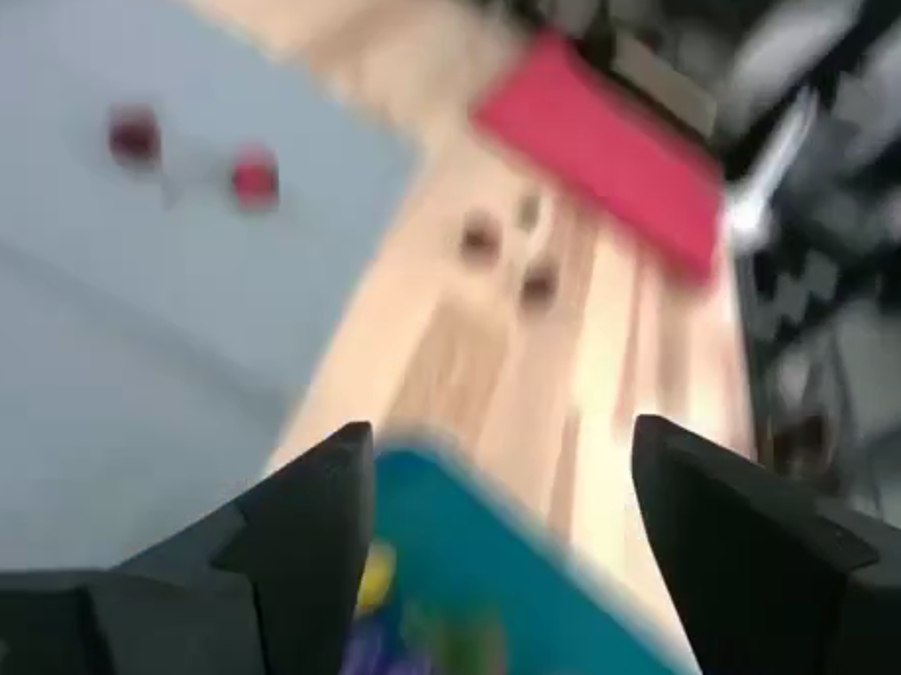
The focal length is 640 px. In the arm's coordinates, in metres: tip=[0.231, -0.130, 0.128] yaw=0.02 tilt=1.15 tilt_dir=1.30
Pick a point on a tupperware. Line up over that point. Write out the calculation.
Tupperware: pixel (476, 568)
Going straight down, the gripper lands at: (239, 647)
Offset right in the image ~ 0.062 m
Offset up in the image ~ 0.024 m
Image right, in the arm's axes = (cos(yaw), sin(yaw)) = (cos(0.02), sin(0.02)) = (1.000, 0.020)
Image up, in the arm's axes = (-sin(yaw), cos(yaw)) = (-0.020, 1.000)
Move = offset right * image right + offset up * image up = 0.062 * (1.000, 0.020) + 0.024 * (-0.020, 1.000) = (0.062, 0.025) m
Target = tip + move = (0.231, -0.130) + (0.062, 0.025) = (0.293, -0.105) m
Distance to move = sqrt(0.062**2 + 0.025**2) = 0.067 m
Lined up before the move (within 0.02 m)? 0.067 >= 0.02, so no
